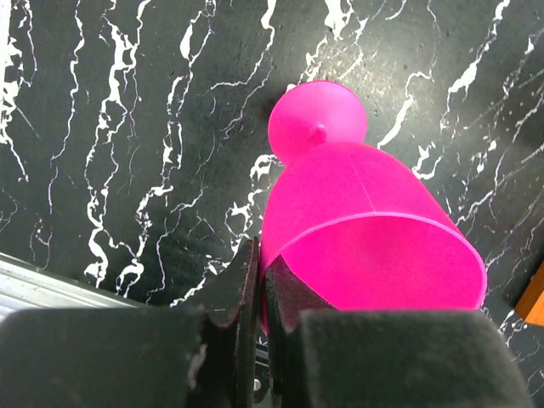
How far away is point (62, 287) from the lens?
1.251ft

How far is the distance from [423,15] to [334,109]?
12.0 centimetres

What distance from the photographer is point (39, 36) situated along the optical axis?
0.285 m

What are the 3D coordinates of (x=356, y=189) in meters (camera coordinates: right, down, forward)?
(0.031, -0.006, 0.114)

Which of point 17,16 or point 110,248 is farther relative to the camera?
point 110,248

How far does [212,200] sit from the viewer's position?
1.092 ft

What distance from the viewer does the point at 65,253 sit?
364 millimetres

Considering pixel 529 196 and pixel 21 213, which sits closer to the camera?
pixel 529 196

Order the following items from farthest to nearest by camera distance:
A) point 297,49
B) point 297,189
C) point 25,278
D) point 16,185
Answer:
1. point 25,278
2. point 16,185
3. point 297,49
4. point 297,189

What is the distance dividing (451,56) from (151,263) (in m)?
0.350

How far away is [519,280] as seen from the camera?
351mm

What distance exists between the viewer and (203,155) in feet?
1.041

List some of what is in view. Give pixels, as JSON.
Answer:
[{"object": "bright pink plastic wine glass", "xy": [365, 213]}]

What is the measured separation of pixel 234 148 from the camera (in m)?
0.313

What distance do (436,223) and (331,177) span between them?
0.039 metres

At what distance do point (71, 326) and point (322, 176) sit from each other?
0.106 m

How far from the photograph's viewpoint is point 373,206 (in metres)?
0.103

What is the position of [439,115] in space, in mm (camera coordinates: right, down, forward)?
(155, -81, 294)
